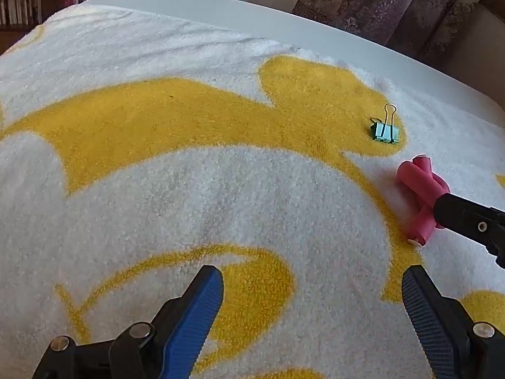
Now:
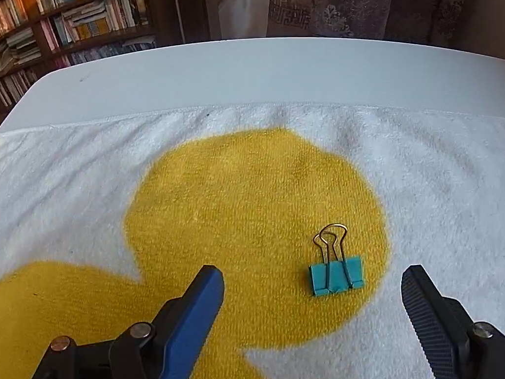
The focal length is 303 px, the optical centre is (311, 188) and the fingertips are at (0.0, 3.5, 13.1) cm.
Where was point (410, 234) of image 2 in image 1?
[416, 134]
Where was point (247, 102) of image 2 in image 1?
[318, 51]
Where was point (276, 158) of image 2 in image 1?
[344, 81]
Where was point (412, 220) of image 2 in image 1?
[416, 130]
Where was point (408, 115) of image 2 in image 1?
[411, 89]
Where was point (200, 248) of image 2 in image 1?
[310, 103]
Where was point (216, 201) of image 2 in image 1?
[317, 87]
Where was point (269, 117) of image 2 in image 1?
[336, 62]
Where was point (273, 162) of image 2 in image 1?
[343, 82]
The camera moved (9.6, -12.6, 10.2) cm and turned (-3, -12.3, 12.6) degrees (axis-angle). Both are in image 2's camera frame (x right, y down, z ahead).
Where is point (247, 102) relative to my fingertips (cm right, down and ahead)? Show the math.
Same point in image 1: (318, 51)
Lens distortion: significant, but it mostly cancels in the depth
With the camera's turn undone = (318, 51) rotated by (3, 12.3, -12.6) degrees = (351, 23)
Parallax in x = 351 - 247 = 104 px
Pixels from centre = 351 - 311 = 40 px
Depth = (focal length × move right - pixels from centre × move ahead) / parallax = (303 × 9.6 - 40 × 10.2) / 104 = (2908.8 - 408) / 104 = 2500.8 / 104 = 24.0 cm
Right of the camera ≈ -5.4 cm
Down from the camera ≈ -7.2 cm
Offset = (right, down, depth) - fingertips = (-5.4, -7.2, 24.0) - (0.0, 3.5, 13.1) = (-5.4, -10.7, 10.9) cm
Would closing now pinch that exact spot? no
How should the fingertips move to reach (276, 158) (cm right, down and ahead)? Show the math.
Same point in image 1: (344, 81)
Lens distortion: too large to triangulate
Depth by eye ≈ 19.5 cm
Right of the camera = (x - centre x) × depth / focal length = (276 - 311) × 19.5 / 303 = -2.3 cm
Down from the camera = (y - centre y) × depth / focal length = (158 - 188) × 19.5 / 303 = -1.9 cm
Offset = (right, down, depth) - fingertips = (-2.3, -1.9, 19.5) - (0.0, 3.5, 13.1) = (-2.3, -5.4, 6.4) cm
Would closing now pinch that exact spot? no
